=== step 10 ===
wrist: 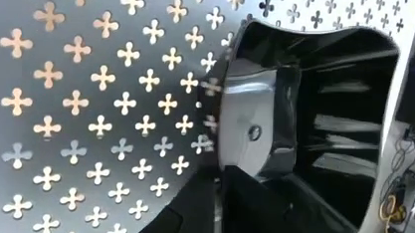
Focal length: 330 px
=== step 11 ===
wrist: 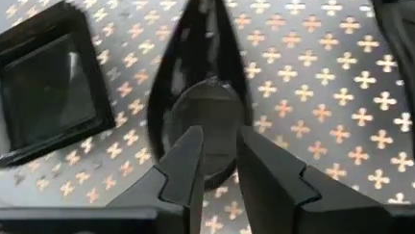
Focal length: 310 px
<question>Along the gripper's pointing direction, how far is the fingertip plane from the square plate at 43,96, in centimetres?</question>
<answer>about 4.7 cm</answer>
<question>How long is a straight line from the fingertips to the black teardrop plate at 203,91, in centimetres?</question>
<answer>about 3.6 cm</answer>
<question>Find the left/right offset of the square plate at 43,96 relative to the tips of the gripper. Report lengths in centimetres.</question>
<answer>left: 8.6 cm</answer>
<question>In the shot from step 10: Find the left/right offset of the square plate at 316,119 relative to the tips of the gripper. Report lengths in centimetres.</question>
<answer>right: 4.6 cm</answer>
